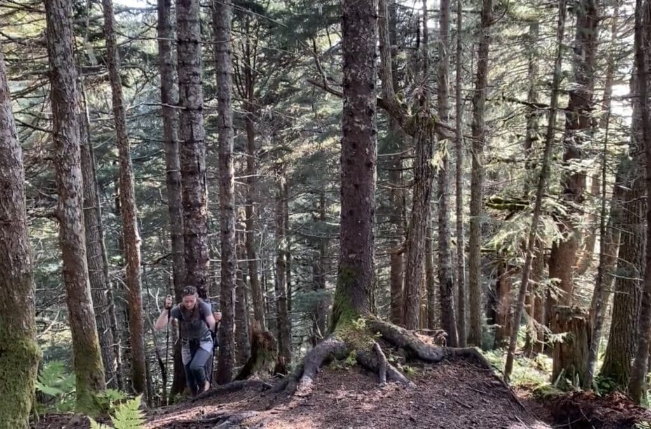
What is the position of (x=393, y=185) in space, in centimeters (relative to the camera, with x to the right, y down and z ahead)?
(169, -72, 1059)

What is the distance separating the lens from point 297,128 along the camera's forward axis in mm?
14992

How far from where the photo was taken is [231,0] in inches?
452

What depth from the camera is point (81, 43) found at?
8531 mm

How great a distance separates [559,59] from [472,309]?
6.01 meters

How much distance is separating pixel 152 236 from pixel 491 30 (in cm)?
1967

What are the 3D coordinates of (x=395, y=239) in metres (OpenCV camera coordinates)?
(2.46, 0.87, 14.99)

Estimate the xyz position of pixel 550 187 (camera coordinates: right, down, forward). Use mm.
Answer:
(5009, -595, 9531)

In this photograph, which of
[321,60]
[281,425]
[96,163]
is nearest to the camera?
[281,425]

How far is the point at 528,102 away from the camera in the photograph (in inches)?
384

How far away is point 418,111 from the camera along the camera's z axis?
6.67m

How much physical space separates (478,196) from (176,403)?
25.7 feet

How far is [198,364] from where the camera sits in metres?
6.87

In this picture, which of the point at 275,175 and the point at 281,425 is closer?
the point at 281,425

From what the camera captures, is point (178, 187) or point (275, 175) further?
point (275, 175)

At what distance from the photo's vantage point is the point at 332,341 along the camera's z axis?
4.87 m

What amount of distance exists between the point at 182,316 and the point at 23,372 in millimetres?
2972

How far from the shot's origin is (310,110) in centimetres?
1634

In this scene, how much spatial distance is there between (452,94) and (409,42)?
2.42 m

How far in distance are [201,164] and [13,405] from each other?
4.57 meters

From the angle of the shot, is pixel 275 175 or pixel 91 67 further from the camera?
pixel 275 175

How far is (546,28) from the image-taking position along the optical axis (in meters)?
13.7

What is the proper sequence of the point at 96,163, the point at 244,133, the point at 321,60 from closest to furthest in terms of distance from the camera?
the point at 321,60, the point at 96,163, the point at 244,133
